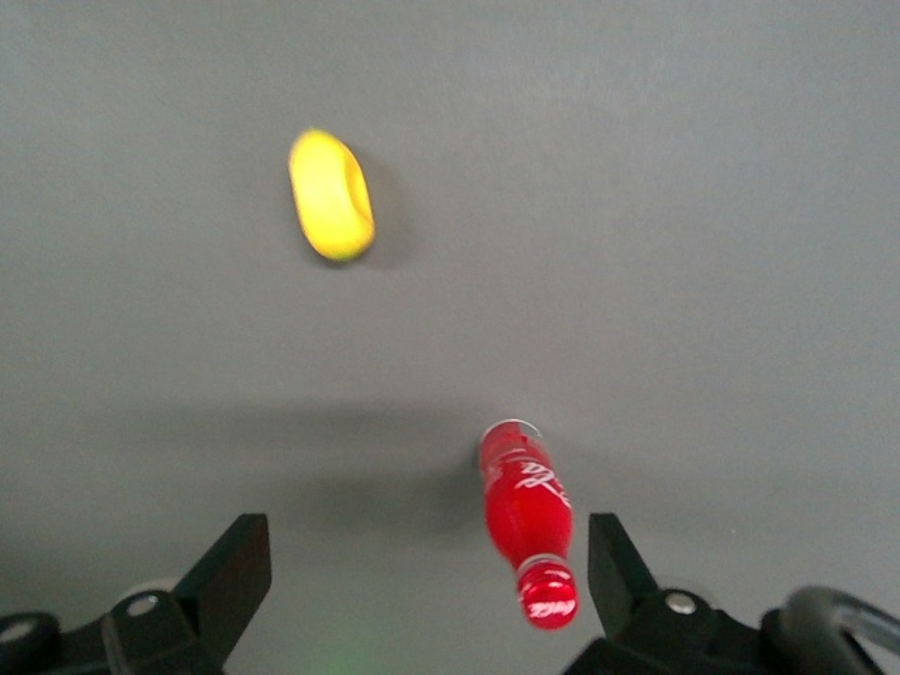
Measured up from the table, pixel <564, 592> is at 19.3 cm.
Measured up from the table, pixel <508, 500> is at 12.5 cm.
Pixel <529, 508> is 13.4 cm above the table.
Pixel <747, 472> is 0.0 cm above the table.
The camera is 39.4 cm above the table.
